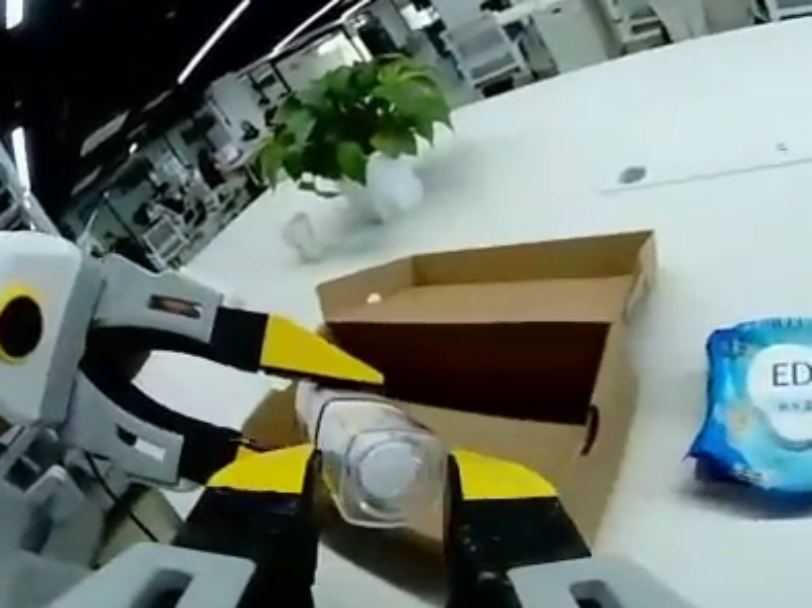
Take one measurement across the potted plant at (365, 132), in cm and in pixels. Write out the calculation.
Actual span ≈ 24.1 cm
Opposite edges: (285, 100), (415, 153)
Span in the image = √((415 − 285)² + (153 − 100)²) = 140 px
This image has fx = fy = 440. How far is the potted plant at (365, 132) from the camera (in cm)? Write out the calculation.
Distance from the camera = focal length × actual span / span in the image = 440 × 24.1 / 140 = 75.7 cm
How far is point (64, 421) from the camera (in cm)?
14.0
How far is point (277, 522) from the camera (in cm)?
6.6
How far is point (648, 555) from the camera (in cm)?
17.2
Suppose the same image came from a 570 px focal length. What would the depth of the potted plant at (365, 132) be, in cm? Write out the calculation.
Distance from the camera = focal length × actual span / span in the image = 570 × 24.1 / 140 = 98.1 cm
